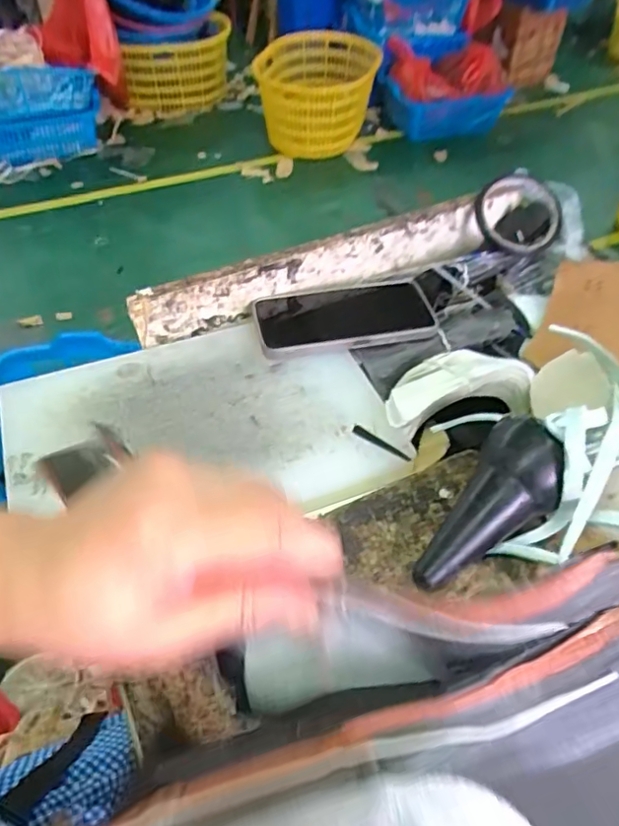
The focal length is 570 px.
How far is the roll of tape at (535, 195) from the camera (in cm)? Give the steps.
Opposite edges: (474, 213), (561, 213)
Real size: about 9.2 cm
Apparent size = 561 - 474 = 87 px
Distance from the camera = focal length * real size / apparent size = 570 * 9.2 / 87 = 60.3 cm
